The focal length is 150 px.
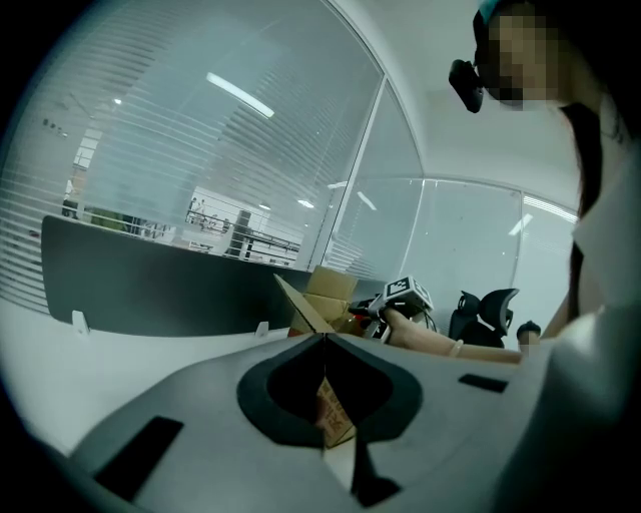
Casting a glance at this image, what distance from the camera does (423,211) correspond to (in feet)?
4.89

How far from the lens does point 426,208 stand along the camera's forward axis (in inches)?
57.97

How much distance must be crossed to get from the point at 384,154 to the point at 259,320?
1082 millimetres

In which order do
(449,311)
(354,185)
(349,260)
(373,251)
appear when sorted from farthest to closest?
(449,311) > (373,251) > (349,260) > (354,185)

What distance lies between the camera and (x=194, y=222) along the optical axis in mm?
324

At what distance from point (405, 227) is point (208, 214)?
1.51 metres

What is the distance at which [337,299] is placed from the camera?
0.48 metres

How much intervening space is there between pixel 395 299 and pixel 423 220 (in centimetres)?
163.3

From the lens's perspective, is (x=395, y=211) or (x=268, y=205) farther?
(x=395, y=211)

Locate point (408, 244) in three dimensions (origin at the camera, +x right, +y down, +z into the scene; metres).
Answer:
(0.952, -0.152, 1.552)

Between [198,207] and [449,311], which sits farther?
[449,311]

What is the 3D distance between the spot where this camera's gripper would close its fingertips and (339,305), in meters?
0.39

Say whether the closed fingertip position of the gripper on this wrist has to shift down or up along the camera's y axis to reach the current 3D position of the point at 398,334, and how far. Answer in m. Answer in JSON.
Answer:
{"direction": "down", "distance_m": 0.087}

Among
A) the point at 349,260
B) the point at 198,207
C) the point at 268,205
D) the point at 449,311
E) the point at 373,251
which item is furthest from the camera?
the point at 449,311

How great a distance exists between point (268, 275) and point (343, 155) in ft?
1.91

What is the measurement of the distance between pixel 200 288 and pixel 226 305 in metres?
0.09

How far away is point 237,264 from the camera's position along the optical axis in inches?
14.56

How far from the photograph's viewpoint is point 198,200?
0.32 m

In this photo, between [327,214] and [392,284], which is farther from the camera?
[327,214]

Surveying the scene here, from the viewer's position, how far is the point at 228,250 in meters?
0.41

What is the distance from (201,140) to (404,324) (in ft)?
2.07

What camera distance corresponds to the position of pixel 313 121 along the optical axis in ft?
1.46

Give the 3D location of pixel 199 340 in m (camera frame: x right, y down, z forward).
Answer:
(-0.347, 0.231, 0.325)

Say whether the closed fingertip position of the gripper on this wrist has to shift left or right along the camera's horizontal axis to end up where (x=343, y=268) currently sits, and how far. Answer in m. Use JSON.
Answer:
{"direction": "right", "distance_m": 0.098}

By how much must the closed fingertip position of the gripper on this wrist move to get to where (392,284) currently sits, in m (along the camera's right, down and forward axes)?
(0.150, 0.005, 0.215)

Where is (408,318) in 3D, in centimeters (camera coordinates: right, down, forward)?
(18.2, 12.8, 28.5)

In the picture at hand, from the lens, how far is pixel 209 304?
33.7 cm
